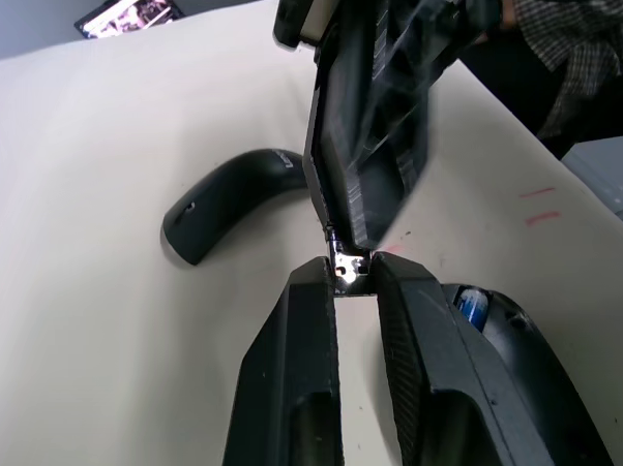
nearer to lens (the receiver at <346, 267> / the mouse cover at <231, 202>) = the receiver
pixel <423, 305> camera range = 7.3cm
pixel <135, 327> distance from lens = 23.6cm
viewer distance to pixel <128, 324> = 23.8cm
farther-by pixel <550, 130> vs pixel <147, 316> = 57.3cm
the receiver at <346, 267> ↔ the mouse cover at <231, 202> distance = 17.9cm
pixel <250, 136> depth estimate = 34.2cm
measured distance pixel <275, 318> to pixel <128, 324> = 19.6cm
